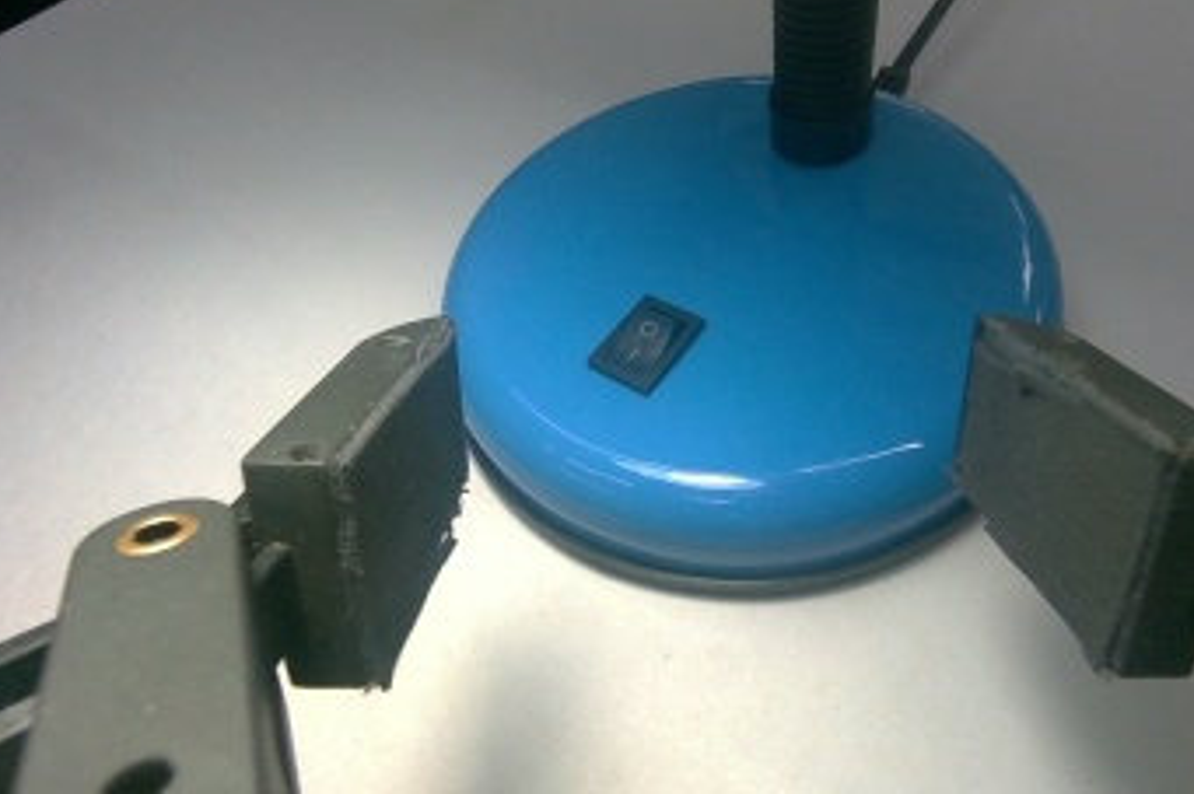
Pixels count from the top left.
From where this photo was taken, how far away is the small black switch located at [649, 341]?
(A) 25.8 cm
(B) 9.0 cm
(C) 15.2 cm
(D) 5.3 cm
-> (C) 15.2 cm
